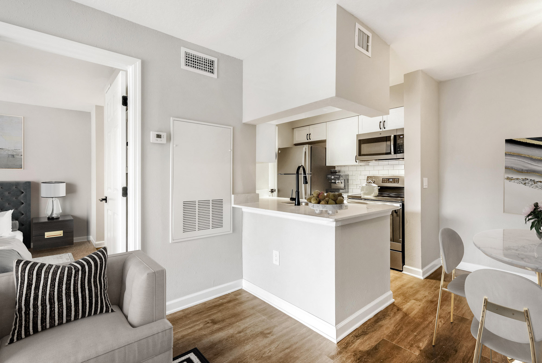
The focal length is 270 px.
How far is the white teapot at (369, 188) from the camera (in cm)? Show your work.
Edges: (360, 187), (378, 187)
Actual span ≈ 26.2 cm
Span in pixels = 378 − 360 = 18 px
Distance from the camera = focal length × actual span / span in pixels = 270 × 26.2 / 18 = 393.0 cm
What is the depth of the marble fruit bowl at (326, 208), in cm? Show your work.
Edges: (308, 206), (347, 206)
Actual span ≈ 30.7 cm
Span in pixels = 347 − 308 = 39 px
Distance from the camera = focal length × actual span / span in pixels = 270 × 30.7 / 39 = 212.5 cm
